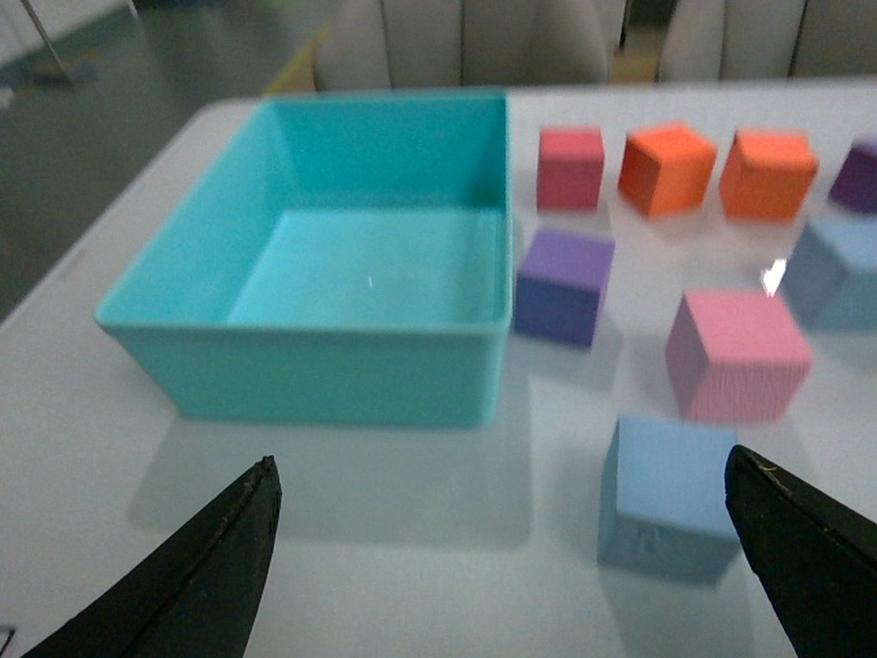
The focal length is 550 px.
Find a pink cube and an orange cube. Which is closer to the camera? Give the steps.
Pink cube: at (737, 355), depth ≈ 31.1 cm
Orange cube: at (668, 161), depth ≈ 47.7 cm
Comparison: 31.1 < 47.7
Closer to the camera: pink cube
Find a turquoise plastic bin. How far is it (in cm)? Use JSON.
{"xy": [324, 281], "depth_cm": 48.1}
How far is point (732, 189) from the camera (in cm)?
50.0
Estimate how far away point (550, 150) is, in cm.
50.0
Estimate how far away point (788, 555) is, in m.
0.084
